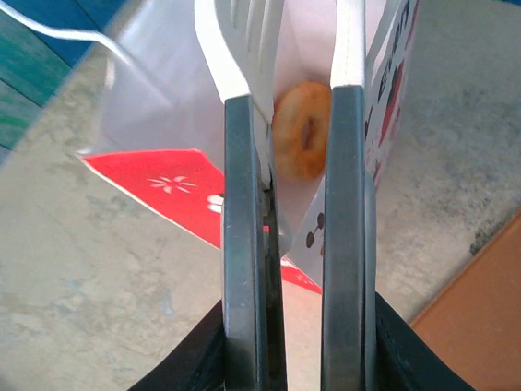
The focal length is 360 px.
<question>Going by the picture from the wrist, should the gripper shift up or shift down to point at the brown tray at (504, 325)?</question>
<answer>Shift down.</answer>
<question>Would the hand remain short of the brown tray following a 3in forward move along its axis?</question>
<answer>Yes</answer>
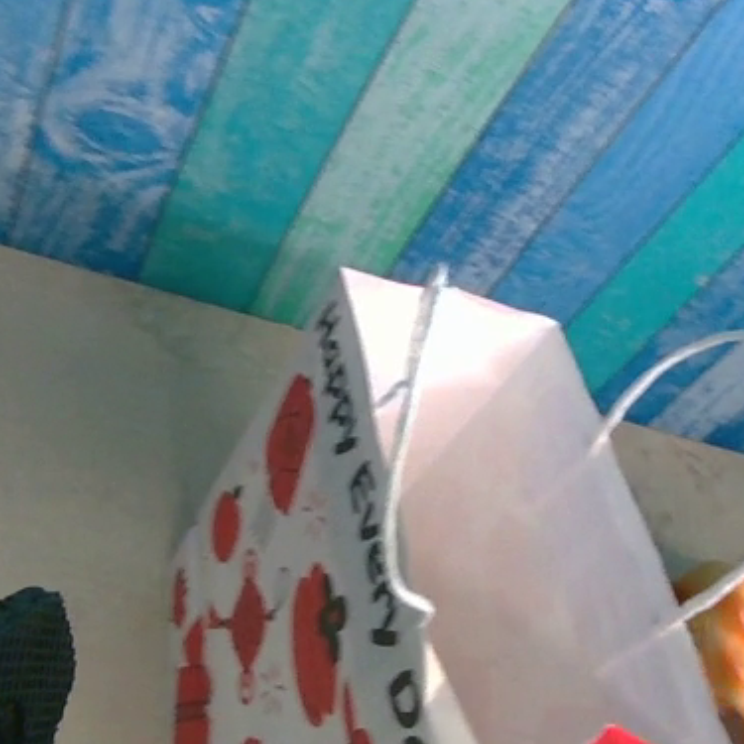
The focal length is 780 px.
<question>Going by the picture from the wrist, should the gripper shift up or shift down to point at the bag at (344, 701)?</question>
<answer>Shift down.</answer>
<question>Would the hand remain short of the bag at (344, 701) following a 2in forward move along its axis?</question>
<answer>Yes</answer>
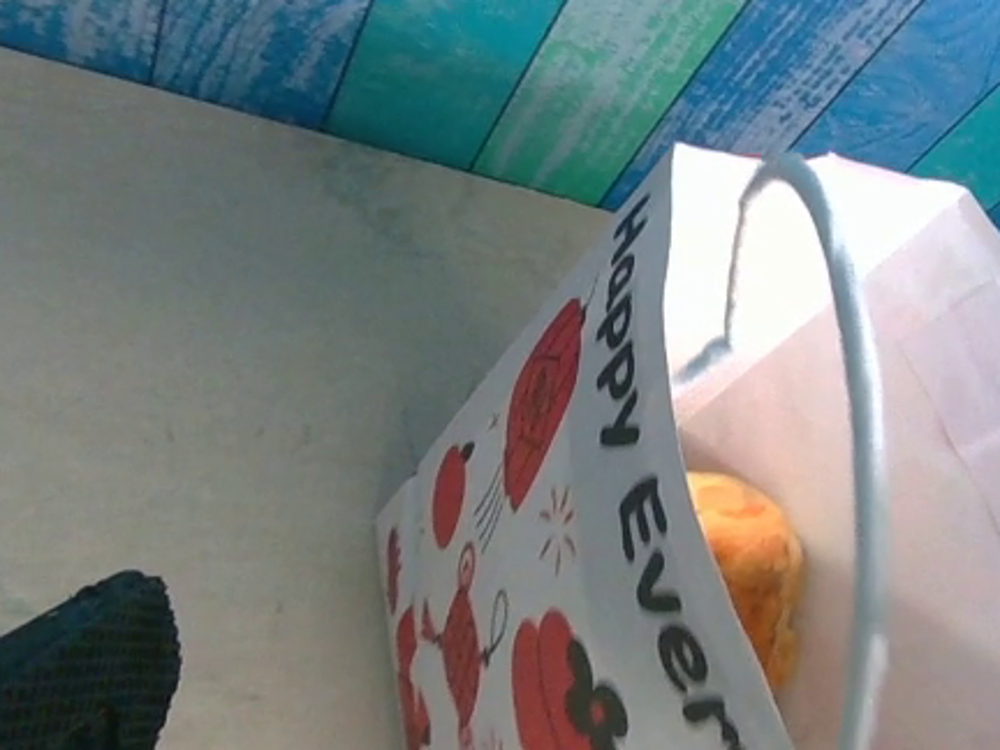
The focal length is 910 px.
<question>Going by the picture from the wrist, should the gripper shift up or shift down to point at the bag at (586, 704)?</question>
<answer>Shift down.</answer>
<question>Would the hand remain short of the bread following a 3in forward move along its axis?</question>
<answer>Yes</answer>
